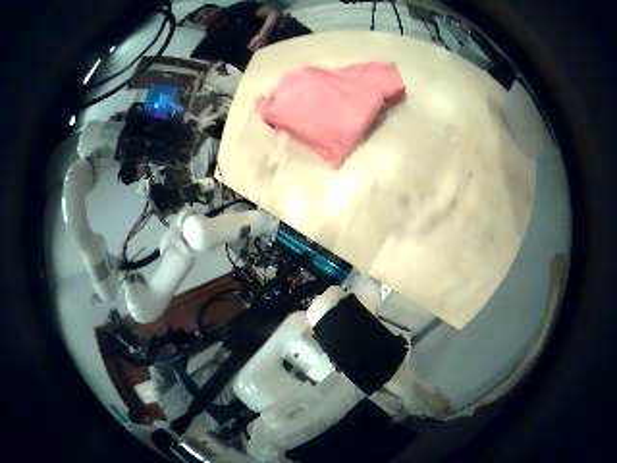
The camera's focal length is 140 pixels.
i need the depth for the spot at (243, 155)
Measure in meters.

roughly 0.551 m

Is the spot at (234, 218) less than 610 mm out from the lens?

yep

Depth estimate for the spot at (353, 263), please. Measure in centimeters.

roughly 39.3 cm

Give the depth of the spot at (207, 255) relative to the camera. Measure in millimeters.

roughly 1718 mm

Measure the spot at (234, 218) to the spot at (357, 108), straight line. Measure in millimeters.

roughly 458 mm

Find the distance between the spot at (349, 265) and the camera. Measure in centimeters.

roughly 45.0 cm

